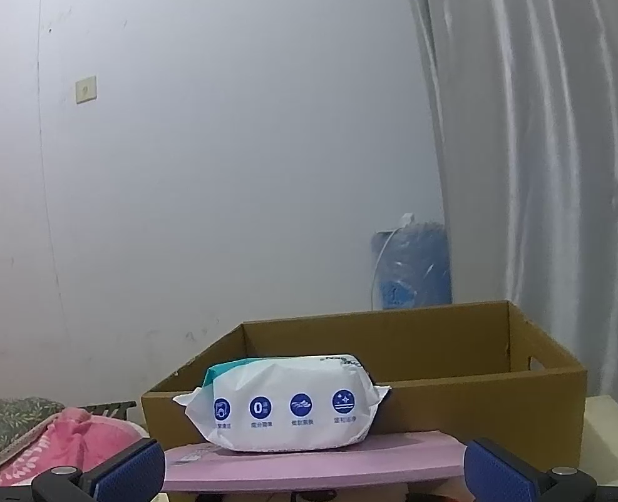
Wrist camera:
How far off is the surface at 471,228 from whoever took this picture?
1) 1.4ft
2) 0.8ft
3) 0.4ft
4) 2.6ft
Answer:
4
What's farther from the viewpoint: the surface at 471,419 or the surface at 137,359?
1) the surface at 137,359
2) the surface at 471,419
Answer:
1
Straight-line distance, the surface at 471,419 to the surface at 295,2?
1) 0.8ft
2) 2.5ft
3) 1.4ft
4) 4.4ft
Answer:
4
